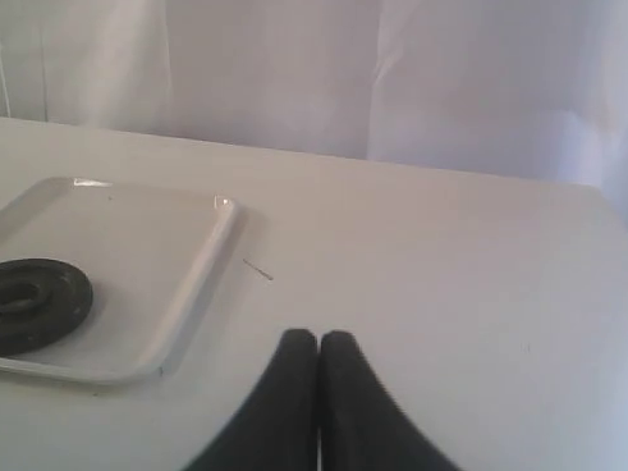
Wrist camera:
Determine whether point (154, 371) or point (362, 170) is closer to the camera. point (154, 371)
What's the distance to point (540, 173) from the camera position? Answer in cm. 67.8 centimeters
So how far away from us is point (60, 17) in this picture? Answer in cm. 67.9 centimeters
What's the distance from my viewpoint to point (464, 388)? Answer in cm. 38.7 centimeters
